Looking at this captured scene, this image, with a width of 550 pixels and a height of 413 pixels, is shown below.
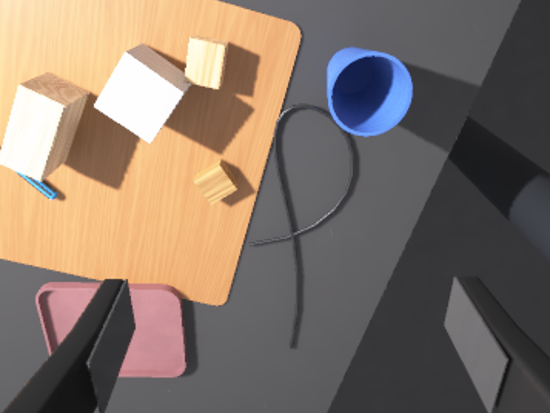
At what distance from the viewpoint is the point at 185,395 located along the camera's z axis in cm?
66.3

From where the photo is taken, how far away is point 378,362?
5.891 feet

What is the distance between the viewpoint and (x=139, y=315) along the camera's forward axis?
1.938ft

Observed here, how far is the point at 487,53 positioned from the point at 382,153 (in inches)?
5.43

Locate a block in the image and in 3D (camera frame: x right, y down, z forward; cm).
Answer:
(205, 62), at (-6.4, -13.3, 42.5)

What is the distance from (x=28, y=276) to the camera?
57.1 cm

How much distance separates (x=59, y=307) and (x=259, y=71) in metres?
0.39

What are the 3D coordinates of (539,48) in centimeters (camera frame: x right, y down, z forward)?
(72.8, -43.5, 128.0)

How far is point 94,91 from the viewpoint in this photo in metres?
0.47

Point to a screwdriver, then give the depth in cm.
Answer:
[36, 185], 50.1 cm

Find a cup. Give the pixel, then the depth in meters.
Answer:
[367, 91], 0.453 meters

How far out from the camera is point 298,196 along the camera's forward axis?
0.52 metres

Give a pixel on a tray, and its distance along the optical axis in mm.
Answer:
[153,324], 597 mm

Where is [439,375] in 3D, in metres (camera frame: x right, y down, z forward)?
(0.646, 0.661, 1.825)

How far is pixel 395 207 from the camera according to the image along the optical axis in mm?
529

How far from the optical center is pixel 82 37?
0.44m
